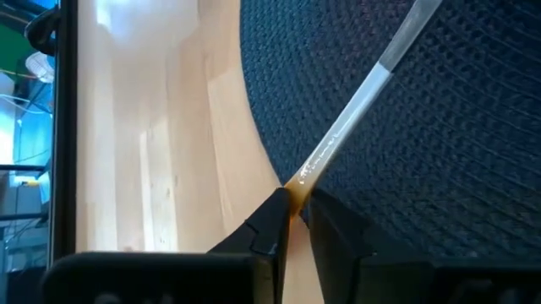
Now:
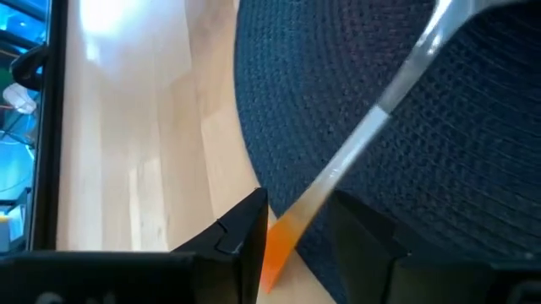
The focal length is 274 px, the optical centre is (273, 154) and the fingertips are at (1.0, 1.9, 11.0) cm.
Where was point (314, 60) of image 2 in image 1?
[323, 14]
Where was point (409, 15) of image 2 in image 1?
out of view
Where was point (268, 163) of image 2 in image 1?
[271, 123]
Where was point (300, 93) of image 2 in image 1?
[306, 50]
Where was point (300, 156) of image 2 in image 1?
[304, 116]
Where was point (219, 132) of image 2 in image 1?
[225, 93]
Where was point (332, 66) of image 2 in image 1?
[341, 20]
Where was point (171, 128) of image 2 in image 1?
[178, 90]
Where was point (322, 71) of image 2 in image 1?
[330, 26]
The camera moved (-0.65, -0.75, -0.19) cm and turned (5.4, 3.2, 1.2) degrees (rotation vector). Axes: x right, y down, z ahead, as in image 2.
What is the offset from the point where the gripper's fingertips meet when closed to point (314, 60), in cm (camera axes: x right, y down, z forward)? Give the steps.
Same point in image 1: (323, 14)
Lens distortion: small
Without the rotation = (323, 14) rotated by (-5.4, -3.2, -1.2) degrees = (303, 45)
Shift in y = 45 - 60 = -15 px
Pixels from centre = 45 - 154 = -109 px
Depth = (focal length * move down - pixels from centre * move ahead) / shift = (274 * (-0.75) - (-109) * (-0.19)) / (-15) = (-205.5 - 20.71) / (-15) = -226.21 / (-15) = 15.1 cm
Right of the camera = (x - centre x) * depth / focal length = (314 - 273) * 15.1 / 274 = 2.3 cm
Down from the camera = (y - centre y) * depth / focal length = (60 - 154) * 15.1 / 274 = -5.2 cm
From the fingertips = (right, down, depth) - fingertips = (2.3, -5.2, 15.1) - (1.0, 1.9, 11.0) = (1.3, -7.1, 4.1) cm
Would the fingertips close on that exact spot? no
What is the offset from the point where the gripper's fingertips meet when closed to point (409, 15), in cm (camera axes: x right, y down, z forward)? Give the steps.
Same point in image 1: out of view, so can't triangulate
Depth ≈ 12.2 cm
Right of the camera ≈ 6.2 cm
Down from the camera ≈ -6.3 cm
From the fingertips = (right, down, depth) - fingertips = (6.2, -6.3, 12.2) - (1.0, 1.9, 11.0) = (5.2, -8.2, 1.2) cm
Would the fingertips close on that exact spot? no
